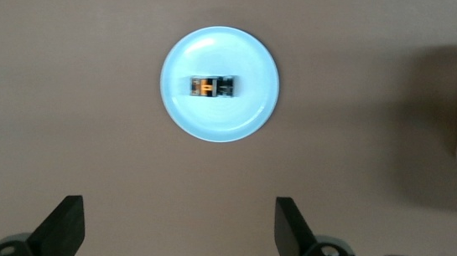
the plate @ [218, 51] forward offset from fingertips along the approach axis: 36.5 centimetres
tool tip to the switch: 34.2 centimetres
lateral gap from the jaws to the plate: right: 3.9 centimetres
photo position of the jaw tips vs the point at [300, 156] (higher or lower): lower
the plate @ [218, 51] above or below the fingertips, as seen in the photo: above
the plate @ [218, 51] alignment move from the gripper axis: right: 3.9 centimetres / up: 9.6 centimetres
